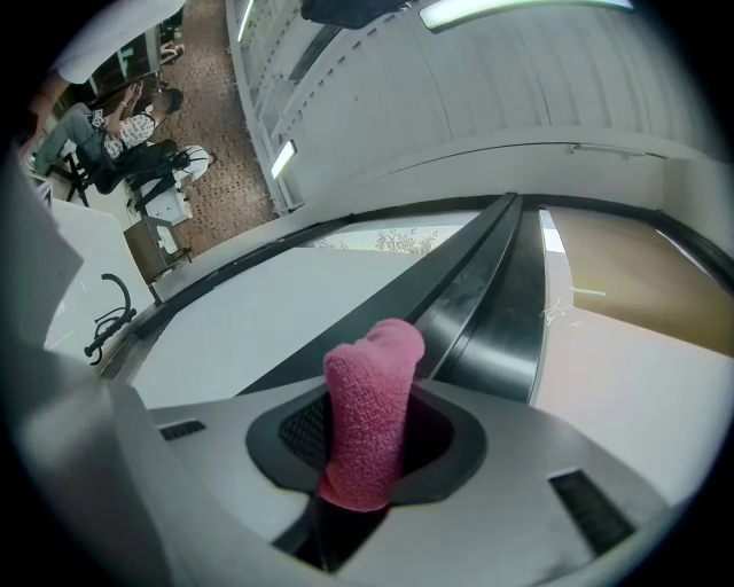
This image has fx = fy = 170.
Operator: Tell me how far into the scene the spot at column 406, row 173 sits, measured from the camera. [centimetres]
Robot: Close to 115.4 centimetres.
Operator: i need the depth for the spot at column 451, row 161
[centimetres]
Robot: Close to 89.4 centimetres.
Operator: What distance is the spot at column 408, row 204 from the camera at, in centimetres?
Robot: It's about 125.1 centimetres away.
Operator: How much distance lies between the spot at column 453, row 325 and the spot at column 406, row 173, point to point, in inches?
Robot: Around 54.0 inches.
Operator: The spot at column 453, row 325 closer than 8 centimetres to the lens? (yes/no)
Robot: No.
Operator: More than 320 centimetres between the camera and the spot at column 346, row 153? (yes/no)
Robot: No.
